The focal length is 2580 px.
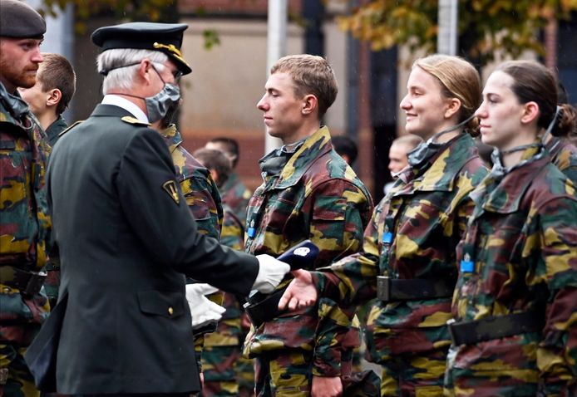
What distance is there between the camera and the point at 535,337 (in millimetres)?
10133

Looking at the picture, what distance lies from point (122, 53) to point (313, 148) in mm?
2732

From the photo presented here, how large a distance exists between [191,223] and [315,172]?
2.84 metres

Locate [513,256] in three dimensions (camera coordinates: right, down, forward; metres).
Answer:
(0.88, 0.23, 10.12)

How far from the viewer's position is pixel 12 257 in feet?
38.8

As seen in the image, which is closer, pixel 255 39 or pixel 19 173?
pixel 19 173

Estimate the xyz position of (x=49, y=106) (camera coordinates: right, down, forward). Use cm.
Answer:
(-143, -55, 1541)

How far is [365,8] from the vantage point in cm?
3391

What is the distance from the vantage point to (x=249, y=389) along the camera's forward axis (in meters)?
23.9

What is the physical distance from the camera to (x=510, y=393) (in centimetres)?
1016

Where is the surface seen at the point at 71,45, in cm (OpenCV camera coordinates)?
(-312, -220, 3694)

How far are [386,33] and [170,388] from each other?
74.0ft

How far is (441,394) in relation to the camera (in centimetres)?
1173

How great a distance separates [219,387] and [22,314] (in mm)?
9290

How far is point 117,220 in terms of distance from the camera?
10195 mm

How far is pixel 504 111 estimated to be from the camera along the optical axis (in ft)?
35.2

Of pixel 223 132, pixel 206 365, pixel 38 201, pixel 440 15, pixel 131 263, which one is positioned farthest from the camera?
pixel 223 132

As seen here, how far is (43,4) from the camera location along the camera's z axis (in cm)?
3155

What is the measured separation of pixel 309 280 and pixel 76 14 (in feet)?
80.9

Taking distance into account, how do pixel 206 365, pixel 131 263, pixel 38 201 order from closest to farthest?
pixel 131 263 < pixel 38 201 < pixel 206 365

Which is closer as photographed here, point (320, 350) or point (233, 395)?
point (320, 350)

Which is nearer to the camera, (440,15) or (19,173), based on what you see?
(19,173)

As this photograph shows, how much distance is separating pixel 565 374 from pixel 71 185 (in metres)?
2.12
